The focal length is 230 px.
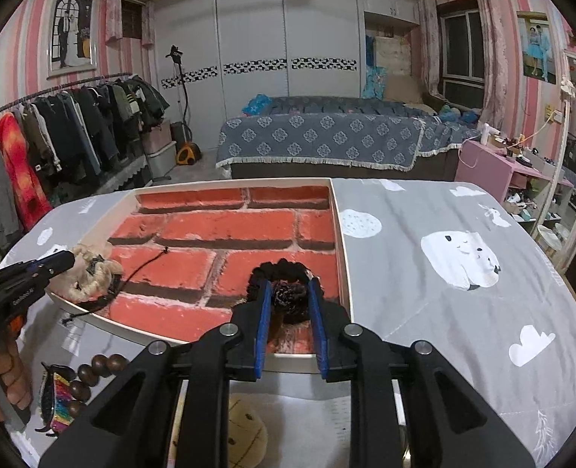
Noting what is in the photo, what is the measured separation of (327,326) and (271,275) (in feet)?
0.398

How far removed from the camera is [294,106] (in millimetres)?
2534

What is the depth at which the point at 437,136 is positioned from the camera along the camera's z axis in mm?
1242

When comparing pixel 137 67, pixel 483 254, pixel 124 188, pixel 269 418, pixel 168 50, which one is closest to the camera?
pixel 269 418

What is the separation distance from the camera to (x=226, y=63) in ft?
8.289

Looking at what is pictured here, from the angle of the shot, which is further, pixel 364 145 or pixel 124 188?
pixel 124 188

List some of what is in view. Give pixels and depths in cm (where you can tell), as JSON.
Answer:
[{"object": "dark fur ball", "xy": [286, 290]}, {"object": "grey cloth", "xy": [455, 290], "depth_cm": 17.4}]

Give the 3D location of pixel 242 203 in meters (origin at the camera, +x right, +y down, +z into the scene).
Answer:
(-0.066, -0.045, 0.333)

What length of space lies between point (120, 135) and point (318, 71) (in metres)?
2.592

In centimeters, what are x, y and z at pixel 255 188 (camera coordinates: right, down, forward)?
(-4.7, -6.4, 32.6)

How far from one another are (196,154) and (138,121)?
3.781 ft

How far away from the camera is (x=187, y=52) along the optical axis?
7.692 ft

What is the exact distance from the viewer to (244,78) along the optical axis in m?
2.685

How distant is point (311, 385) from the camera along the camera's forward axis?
5.22 inches

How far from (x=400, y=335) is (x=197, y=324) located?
164 millimetres

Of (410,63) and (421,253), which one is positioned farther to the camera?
(410,63)

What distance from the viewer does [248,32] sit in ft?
7.357

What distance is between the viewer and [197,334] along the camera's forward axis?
167 mm
